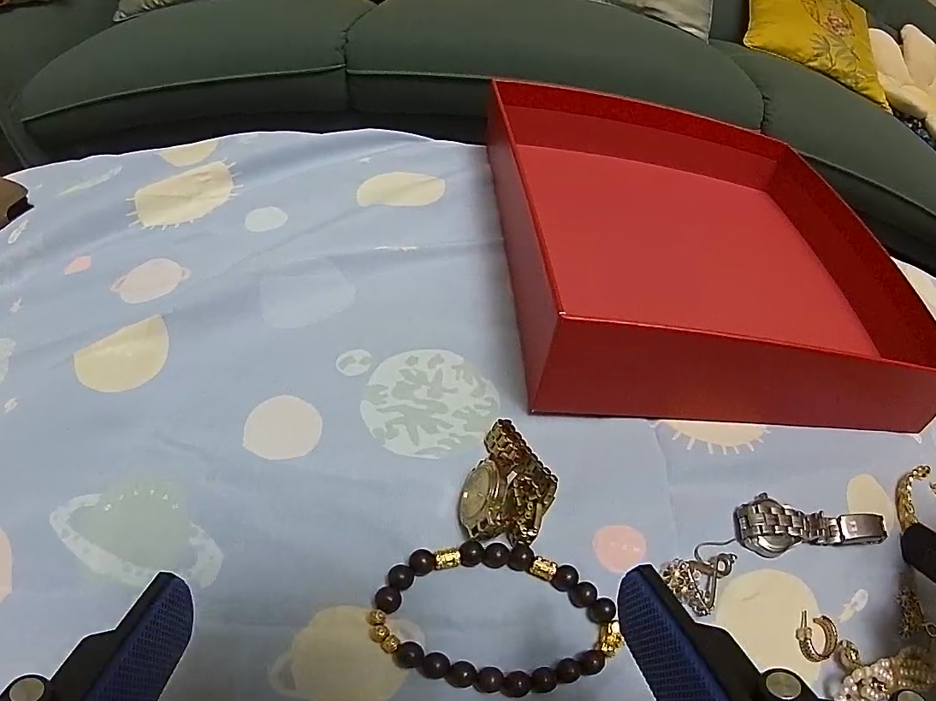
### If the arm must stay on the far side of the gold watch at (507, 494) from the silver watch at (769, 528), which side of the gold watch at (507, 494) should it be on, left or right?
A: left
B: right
A: left

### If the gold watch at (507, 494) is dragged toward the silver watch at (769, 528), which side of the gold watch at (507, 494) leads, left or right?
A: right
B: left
A: right

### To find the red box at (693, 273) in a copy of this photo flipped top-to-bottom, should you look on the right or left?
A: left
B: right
B: right

